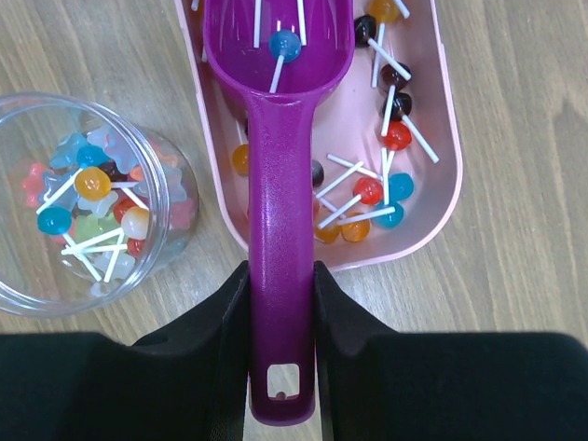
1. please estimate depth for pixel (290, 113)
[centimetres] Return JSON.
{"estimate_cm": 12.8}
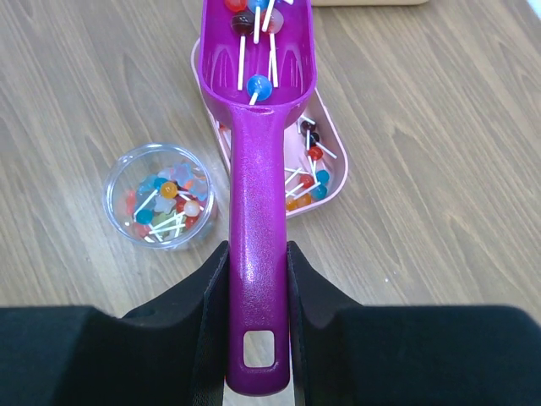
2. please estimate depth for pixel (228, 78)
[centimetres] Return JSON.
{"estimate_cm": 17.7}
